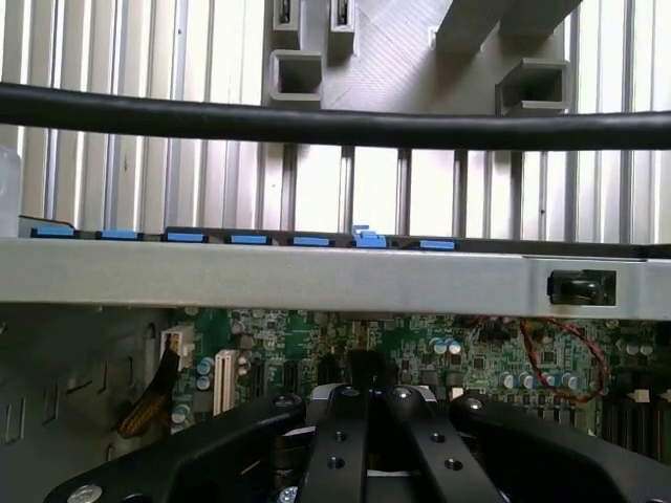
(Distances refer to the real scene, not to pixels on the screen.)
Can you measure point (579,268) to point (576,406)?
about 20 centimetres
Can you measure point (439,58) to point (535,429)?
about 26 centimetres
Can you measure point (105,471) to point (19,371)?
about 9 centimetres
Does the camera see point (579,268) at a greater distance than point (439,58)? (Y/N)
N
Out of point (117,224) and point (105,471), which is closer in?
point (105,471)
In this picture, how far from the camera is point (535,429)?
about 9 centimetres
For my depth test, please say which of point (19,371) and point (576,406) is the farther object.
point (576,406)
